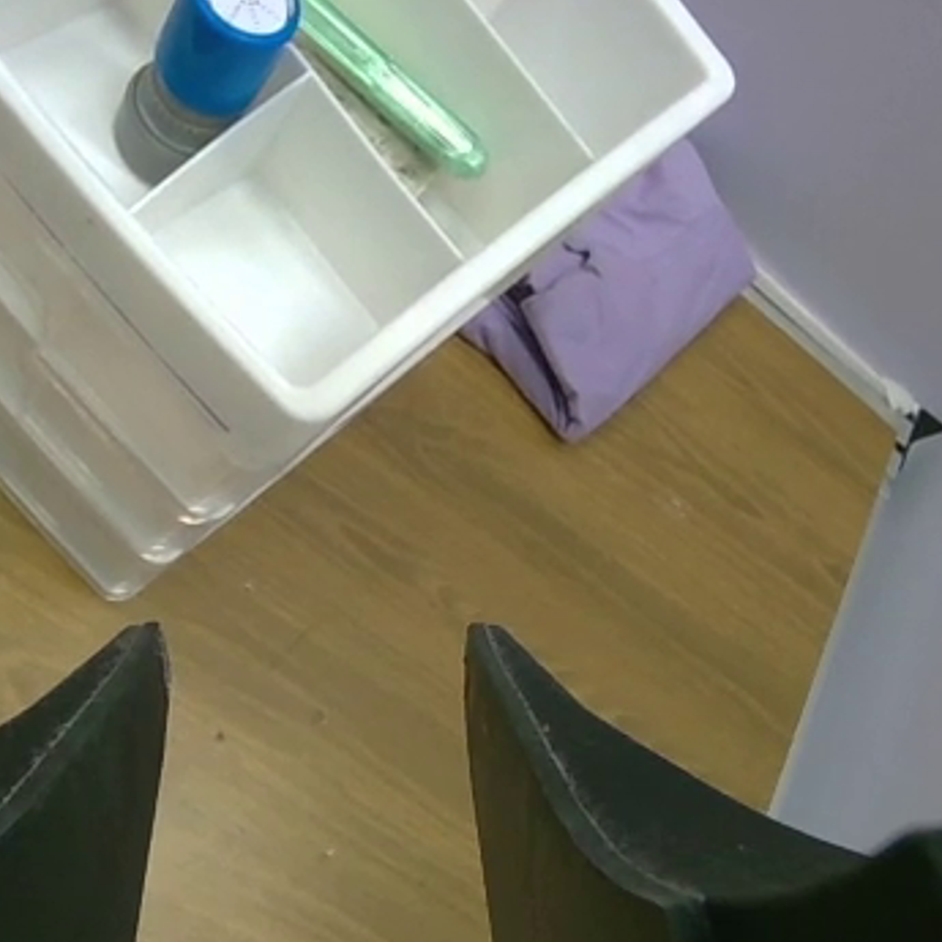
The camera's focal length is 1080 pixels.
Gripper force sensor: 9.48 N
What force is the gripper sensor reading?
The gripper force sensor reads 9.48 N.
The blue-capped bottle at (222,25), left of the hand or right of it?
left
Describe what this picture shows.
A gripper's dark jaws are over a wood-look floor beside a white divided organizer holding a blue-capped container and a green pen-like object, with a folded purple cloth near the wall.
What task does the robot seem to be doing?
Placing or picking items in an organizer
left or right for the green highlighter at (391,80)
right
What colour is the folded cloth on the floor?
Light purple
